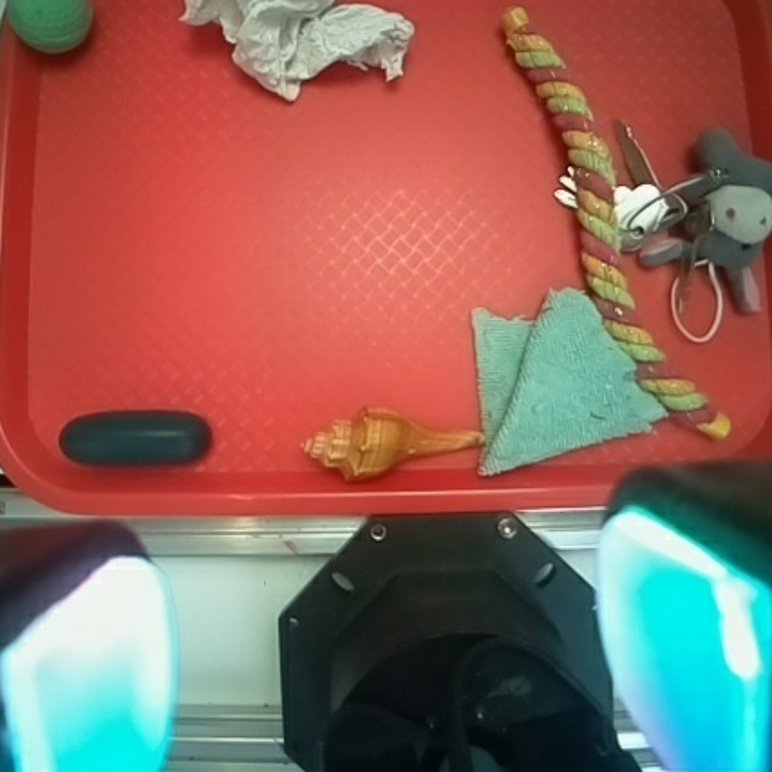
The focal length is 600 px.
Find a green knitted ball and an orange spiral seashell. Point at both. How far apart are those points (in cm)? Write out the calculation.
Green knitted ball: pixel (47, 6), depth: about 27.2 cm
Orange spiral seashell: pixel (376, 443), depth: about 25.4 cm
Difference in the image plane: about 26.0 cm
Depth difference = 27.2 - 25.4 = 1.8 cm
Straight-line distance = sqrt(difference in the image plane^2 + depth difference^2) = sqrt(26.0^2 + 1.8^2) = 26.1 cm
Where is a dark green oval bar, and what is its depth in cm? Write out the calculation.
Position in the image: (136, 436)
Edges: (60, 438), (210, 438)
Size in the image = 210 - 60 = 150 px
Real size: about 6.6 cm
Depth = focal length * real size / size in the image = 600 * 6.6 / 150 = 26.4 cm
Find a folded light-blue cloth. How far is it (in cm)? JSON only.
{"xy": [554, 382], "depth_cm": 26.8}
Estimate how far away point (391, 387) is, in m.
0.282
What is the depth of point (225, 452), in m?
0.278
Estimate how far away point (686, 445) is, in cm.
27.6
